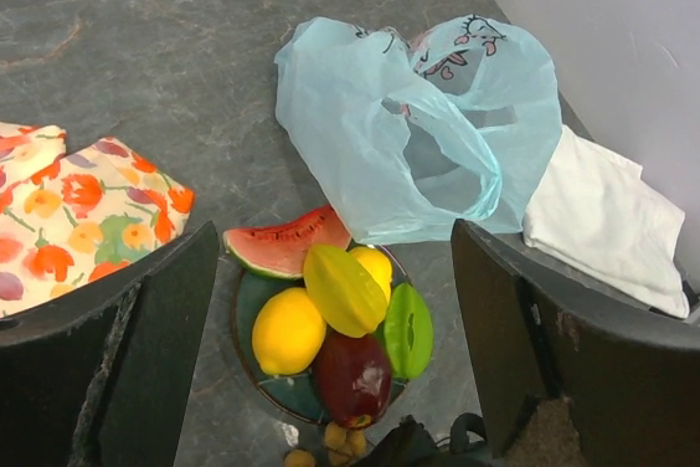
Check: the floral cloth @ (47, 220) lies to the left of the end effector?

Yep.

left/right distance from the fingertips to the ridged yellow fruit @ (344, 287)

0.7 cm to the right.

Which side would I find the lemon @ (288, 332) on relative to my fingers, left or right?

Left.

Going 4 cm along the direction the fingers point: short of the lemon @ (288, 332) still?

Yep.

Tell me how far the end effector's fingertips are from the dark red fruit @ (353, 374).

~33.1 cm.

You're trying to reach the watermelon slice @ (283, 245). Move left or right?

Left.

fingertips to the plastic bag @ (406, 132), forward component along the gripper's axis only?

~22.3 cm.

